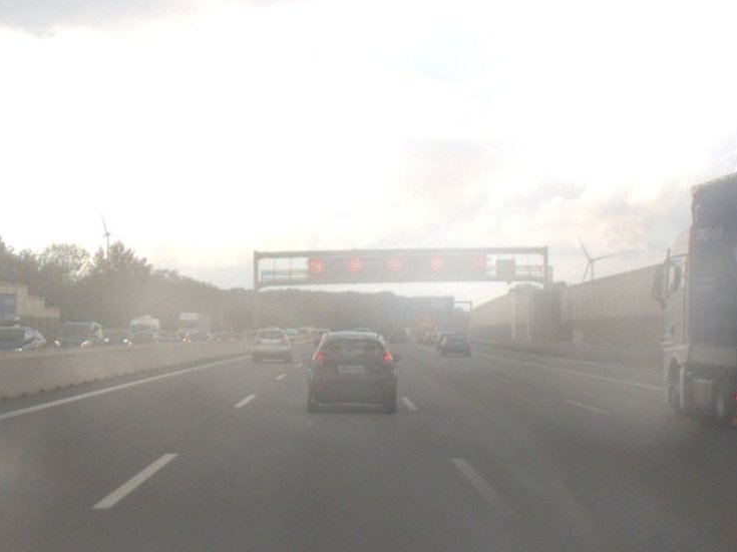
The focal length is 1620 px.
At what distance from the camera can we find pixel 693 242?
3013cm

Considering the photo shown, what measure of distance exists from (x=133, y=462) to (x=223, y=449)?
83.0 inches

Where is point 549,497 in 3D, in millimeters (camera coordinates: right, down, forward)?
(1672, 1946, 14892)

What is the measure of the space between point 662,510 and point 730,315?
13.3 m

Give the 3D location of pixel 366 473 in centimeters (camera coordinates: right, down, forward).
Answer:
(-2, 200, 1721)

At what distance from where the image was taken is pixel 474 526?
12.5 metres

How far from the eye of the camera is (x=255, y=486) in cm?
1563

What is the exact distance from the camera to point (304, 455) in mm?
19488

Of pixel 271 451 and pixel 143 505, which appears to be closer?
pixel 143 505

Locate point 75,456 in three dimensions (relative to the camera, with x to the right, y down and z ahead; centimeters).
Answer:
(-348, 205, 1919)

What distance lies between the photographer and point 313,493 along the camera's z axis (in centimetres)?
1482

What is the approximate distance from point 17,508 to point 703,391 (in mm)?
17832

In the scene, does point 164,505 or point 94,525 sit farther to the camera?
point 164,505

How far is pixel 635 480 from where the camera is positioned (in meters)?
16.7

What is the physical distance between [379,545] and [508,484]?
4831 mm

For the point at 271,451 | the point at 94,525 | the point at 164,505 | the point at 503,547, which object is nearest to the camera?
the point at 503,547

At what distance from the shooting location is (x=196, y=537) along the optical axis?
1178cm

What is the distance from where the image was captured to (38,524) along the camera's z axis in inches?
495

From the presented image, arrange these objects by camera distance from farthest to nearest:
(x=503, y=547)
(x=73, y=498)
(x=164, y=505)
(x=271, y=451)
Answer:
1. (x=271, y=451)
2. (x=73, y=498)
3. (x=164, y=505)
4. (x=503, y=547)

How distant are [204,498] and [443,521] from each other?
2.57 metres

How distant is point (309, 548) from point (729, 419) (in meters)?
15.9

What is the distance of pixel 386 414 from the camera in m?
28.4

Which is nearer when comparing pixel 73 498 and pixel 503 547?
pixel 503 547
